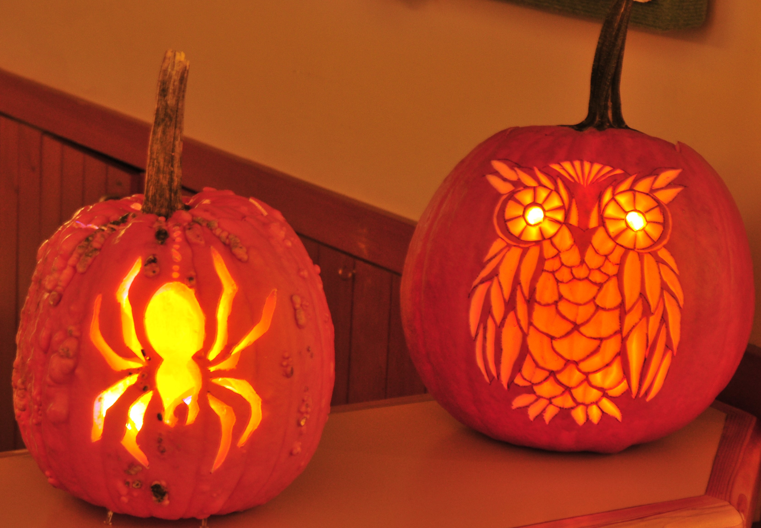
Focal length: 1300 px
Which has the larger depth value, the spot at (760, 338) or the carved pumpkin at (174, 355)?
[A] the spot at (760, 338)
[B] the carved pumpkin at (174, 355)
A
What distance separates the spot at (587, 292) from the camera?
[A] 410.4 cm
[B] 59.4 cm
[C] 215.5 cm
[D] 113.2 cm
D
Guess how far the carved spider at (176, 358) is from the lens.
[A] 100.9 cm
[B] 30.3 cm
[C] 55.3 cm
A
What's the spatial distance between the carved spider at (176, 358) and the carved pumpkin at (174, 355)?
0.3 cm.
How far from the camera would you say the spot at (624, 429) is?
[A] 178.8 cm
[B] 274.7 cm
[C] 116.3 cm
C
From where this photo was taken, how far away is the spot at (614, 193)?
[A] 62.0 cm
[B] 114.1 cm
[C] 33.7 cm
B
